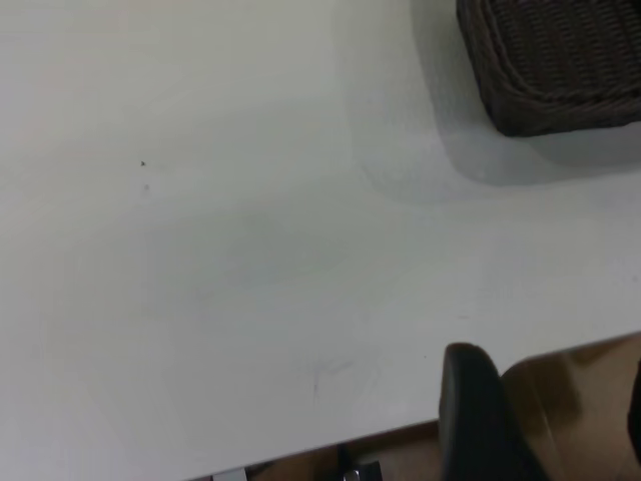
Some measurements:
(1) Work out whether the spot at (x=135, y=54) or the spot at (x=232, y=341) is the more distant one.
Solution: The spot at (x=135, y=54)
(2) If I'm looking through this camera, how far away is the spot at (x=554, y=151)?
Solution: 47.1 centimetres
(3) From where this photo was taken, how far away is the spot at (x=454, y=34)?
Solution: 50.8 centimetres
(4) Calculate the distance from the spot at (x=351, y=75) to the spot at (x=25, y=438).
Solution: 35.3 centimetres
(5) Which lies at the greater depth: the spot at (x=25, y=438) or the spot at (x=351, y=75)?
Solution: The spot at (x=351, y=75)
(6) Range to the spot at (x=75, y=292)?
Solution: 43.6 centimetres
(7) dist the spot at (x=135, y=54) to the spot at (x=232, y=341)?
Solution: 25.3 centimetres
